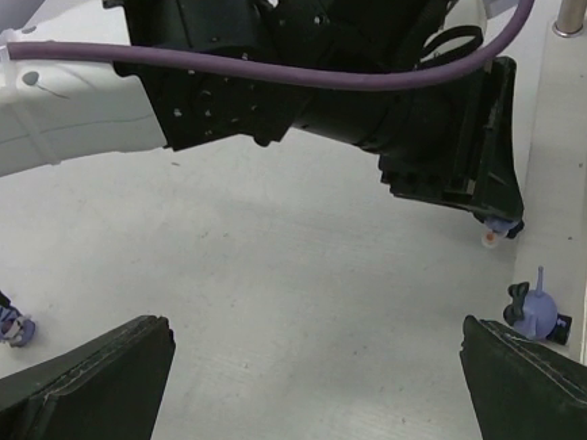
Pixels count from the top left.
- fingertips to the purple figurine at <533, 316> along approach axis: 0.11 m.
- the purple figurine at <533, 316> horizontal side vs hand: Right.
